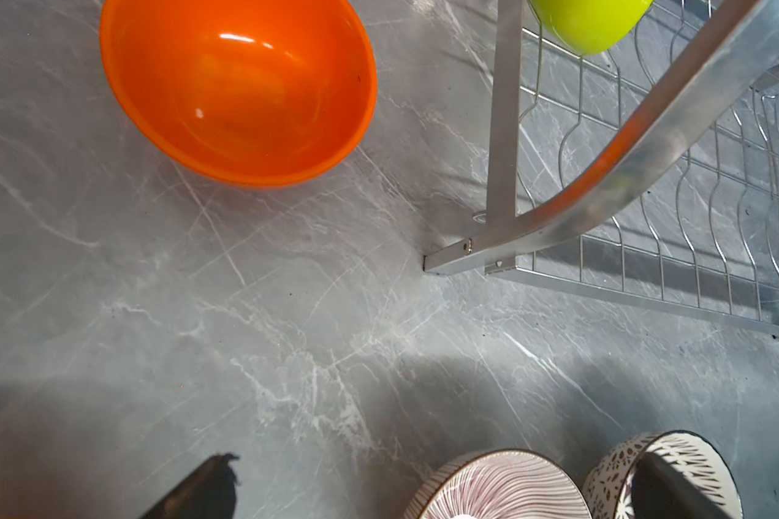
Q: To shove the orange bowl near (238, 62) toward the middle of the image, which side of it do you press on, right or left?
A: left
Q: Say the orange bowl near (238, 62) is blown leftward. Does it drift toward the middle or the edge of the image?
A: the edge
